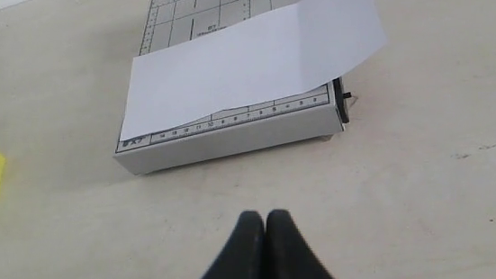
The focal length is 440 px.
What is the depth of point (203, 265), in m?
0.306
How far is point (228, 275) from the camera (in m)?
0.084
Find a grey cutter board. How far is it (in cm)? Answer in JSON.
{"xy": [188, 11], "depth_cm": 43.5}
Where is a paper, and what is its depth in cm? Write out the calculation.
Pixel: (293, 48)
Endpoints: (125, 114), (376, 11)
Size in the image = sqrt((376 - 125)^2 + (114 - 11)^2) = 271 px
Actual size: about 21.4 cm
Depth = focal length * actual size / size in the image = 440 * 21.4 / 271 = 34.7 cm
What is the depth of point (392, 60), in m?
0.358
